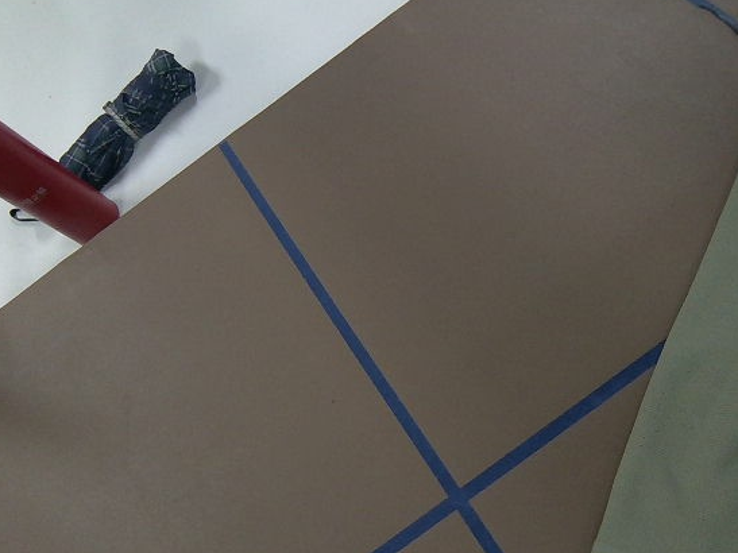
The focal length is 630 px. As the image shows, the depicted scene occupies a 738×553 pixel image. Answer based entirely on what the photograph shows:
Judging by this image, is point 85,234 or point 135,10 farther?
point 135,10

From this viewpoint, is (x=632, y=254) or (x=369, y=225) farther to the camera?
(x=369, y=225)

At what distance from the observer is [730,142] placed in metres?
0.476

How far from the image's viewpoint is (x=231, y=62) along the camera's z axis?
0.805 metres

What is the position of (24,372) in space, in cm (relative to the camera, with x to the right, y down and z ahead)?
(-32.3, 9.1, 59.0)

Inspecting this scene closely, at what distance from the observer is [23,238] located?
81.0 cm

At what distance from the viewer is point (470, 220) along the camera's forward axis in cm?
51.5

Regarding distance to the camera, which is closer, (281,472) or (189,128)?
(281,472)

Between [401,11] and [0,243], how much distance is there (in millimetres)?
589

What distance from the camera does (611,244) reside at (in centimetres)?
47.4

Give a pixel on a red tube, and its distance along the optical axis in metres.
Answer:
(16, 165), 0.652 metres

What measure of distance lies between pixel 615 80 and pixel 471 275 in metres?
0.206

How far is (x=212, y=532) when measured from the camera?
18.98 inches

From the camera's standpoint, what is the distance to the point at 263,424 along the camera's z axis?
0.503 metres

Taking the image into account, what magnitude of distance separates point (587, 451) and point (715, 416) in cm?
8.6

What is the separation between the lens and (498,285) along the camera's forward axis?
19.20 inches

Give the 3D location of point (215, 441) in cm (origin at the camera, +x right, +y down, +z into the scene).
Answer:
(-12.5, 13.4, 50.9)

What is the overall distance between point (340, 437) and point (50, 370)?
0.294 meters

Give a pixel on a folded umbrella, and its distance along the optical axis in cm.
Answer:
(126,115), 79.0 cm
